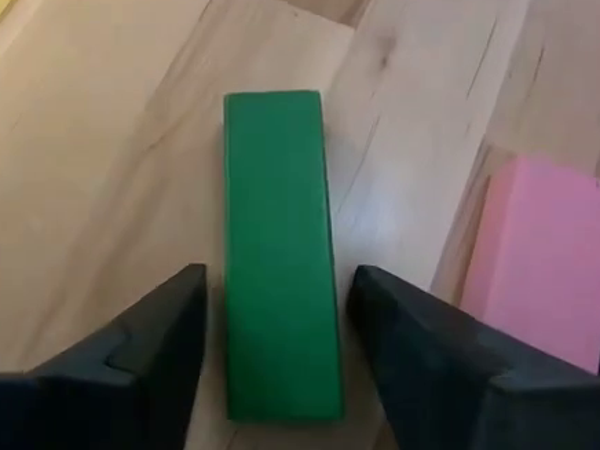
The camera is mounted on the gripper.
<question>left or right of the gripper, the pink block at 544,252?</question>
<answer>right</answer>
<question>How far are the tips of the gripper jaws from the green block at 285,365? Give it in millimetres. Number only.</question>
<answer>32</answer>
